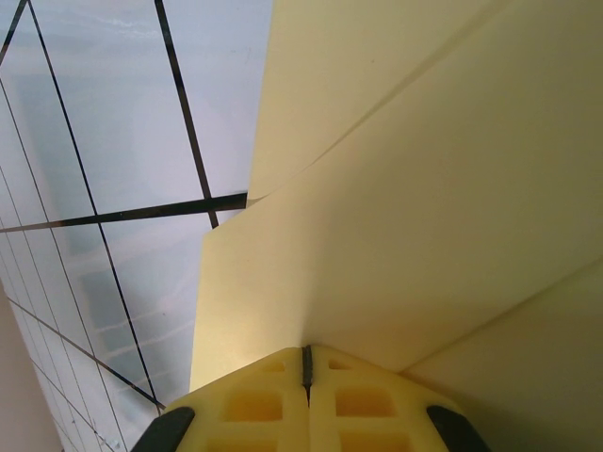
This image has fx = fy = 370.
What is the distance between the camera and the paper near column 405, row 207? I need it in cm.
I'd say 6.5 centimeters.
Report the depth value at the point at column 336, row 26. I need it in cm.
Maybe 6.4 centimeters.
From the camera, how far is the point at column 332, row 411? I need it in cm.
6.1 centimeters from the camera.
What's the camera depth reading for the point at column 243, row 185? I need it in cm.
The camera is 9.4 centimeters from the point at column 243, row 185.
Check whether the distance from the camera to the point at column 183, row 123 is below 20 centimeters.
Yep.
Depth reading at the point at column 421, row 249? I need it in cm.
It's about 6.5 centimeters away.
